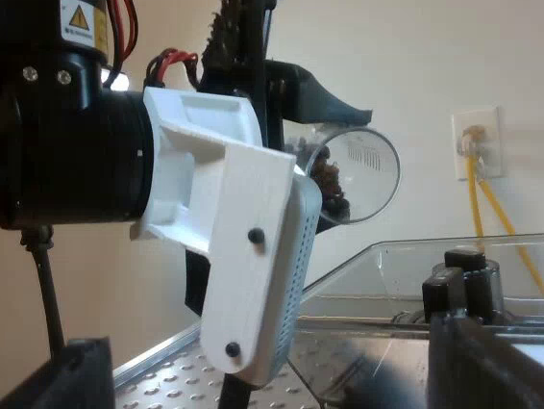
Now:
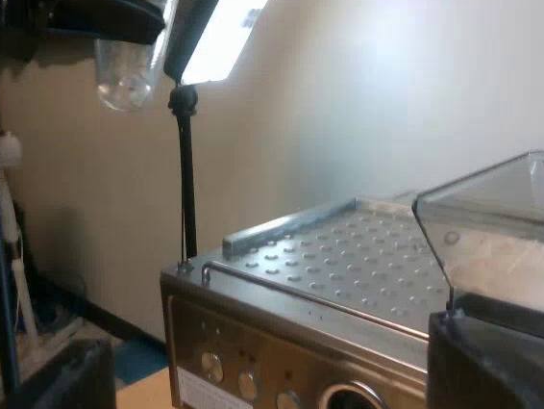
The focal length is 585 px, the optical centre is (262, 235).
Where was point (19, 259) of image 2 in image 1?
out of view
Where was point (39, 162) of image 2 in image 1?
out of view
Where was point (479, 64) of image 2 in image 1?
hidden
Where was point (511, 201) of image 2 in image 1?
[365, 296]
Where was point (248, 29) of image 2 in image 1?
hidden
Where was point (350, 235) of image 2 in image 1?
hidden
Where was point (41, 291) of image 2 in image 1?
out of view
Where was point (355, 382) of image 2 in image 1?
out of view
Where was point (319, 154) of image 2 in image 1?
hidden
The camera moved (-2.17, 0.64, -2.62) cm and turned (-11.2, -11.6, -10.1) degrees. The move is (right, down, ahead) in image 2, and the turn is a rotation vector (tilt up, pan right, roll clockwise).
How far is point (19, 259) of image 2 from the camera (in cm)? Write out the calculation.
In image 1: out of view, so can't triangulate
Estimated depth ~ 192.6 cm
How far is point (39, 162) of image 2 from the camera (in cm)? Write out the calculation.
In image 1: out of view, so can't triangulate
Estimated depth ~ 232.3 cm
